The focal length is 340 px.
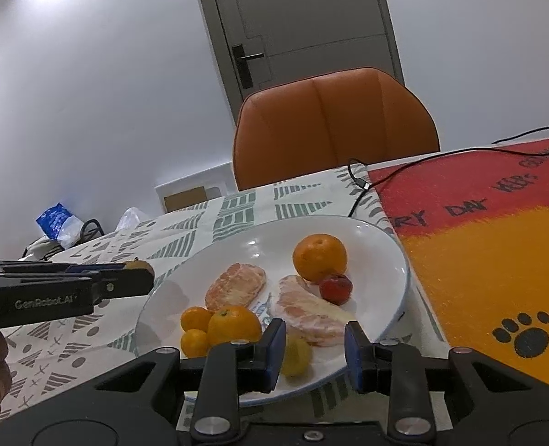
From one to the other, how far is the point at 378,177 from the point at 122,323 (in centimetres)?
39.0

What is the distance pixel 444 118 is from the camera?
48.78 inches

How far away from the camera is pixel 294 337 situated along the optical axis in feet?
0.65

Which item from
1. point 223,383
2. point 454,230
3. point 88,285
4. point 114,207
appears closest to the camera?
point 223,383

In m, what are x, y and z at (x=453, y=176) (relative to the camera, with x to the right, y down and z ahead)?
(0.244, -0.067, 0.421)

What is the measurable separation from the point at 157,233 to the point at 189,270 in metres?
0.23

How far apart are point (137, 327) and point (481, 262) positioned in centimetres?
28.5

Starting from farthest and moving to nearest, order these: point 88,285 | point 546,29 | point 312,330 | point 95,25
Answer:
point 95,25, point 546,29, point 312,330, point 88,285

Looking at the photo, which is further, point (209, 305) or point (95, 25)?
point (95, 25)

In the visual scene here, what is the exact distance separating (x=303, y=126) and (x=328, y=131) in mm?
66

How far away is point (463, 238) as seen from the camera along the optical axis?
0.29 metres

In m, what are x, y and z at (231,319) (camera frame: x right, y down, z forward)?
(-0.029, 0.063, 0.218)

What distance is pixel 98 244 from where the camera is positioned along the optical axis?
59.1 cm

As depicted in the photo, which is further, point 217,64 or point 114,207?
point 114,207

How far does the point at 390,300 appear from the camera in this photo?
0.650ft

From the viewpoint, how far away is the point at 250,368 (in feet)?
0.30

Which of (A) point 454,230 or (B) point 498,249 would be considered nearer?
(B) point 498,249

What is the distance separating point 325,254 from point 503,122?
89.4cm

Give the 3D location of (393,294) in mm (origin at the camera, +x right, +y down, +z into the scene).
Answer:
(73, 44, 198)

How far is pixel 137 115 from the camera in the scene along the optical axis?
1.69 meters

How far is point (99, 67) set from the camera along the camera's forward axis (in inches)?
61.99

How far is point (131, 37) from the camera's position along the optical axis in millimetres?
1515

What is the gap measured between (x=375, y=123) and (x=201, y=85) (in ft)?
3.79
